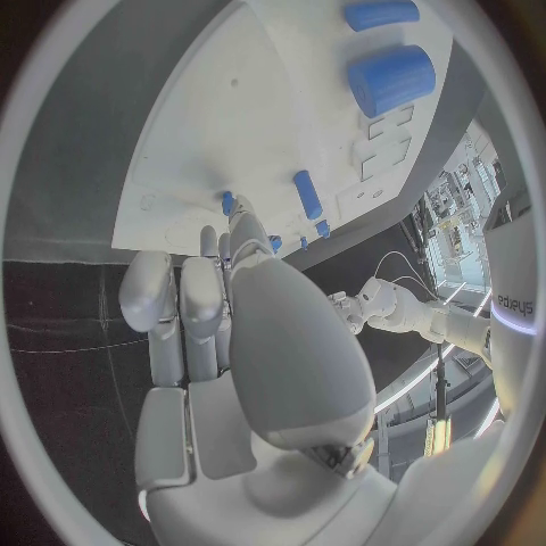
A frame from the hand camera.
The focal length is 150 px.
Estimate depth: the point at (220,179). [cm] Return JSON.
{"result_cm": 13.0}
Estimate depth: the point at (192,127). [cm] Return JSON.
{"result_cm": 7.9}
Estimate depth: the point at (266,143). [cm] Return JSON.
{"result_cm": 11.1}
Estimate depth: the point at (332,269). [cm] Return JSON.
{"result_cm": 74.2}
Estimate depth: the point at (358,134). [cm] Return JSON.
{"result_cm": 11.6}
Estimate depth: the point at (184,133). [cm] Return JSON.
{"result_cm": 8.0}
